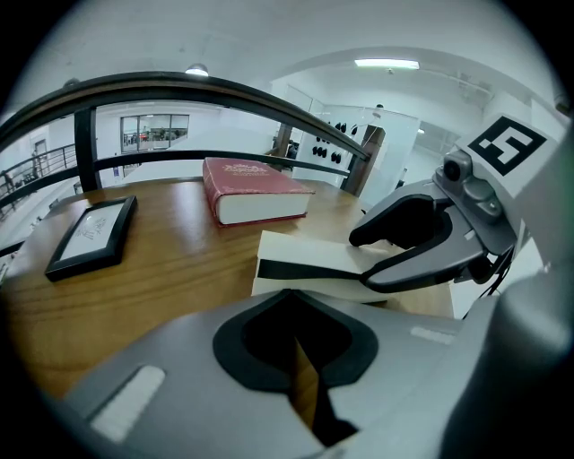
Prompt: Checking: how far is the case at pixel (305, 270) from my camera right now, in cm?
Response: Looks like 11.6 centimeters.

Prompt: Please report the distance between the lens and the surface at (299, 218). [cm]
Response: The surface at (299, 218) sits about 25.5 centimeters away.

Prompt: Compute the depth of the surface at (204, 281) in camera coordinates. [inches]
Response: I'd say 4.2 inches.

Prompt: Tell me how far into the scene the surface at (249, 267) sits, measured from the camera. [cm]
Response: The depth is 13.5 centimeters.

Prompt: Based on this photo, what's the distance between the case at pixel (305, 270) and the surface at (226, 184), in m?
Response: They're about 0.162 meters apart.

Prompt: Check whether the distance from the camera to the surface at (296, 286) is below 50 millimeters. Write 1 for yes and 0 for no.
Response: 0

